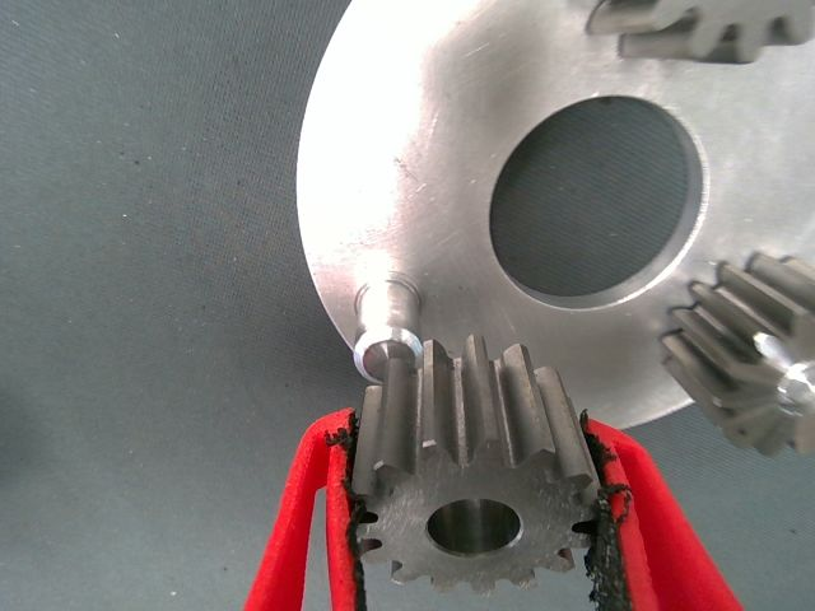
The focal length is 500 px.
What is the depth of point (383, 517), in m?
0.079
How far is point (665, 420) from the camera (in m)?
0.159
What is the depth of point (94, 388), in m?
0.141
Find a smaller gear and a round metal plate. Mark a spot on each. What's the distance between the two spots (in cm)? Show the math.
Smaller gear: at (743, 346), depth ~ 11.6 cm
Round metal plate: at (431, 88), depth ~ 10.2 cm
Offset in the image plane ~ 9.2 cm
Depth offset = 11.6 - 10.2 = 1.4 cm
Straight-line distance = sqrt(offset in the image plane**2 + depth offset**2) = sqrt(9.2**2 + 1.4**2) = 9.3 cm
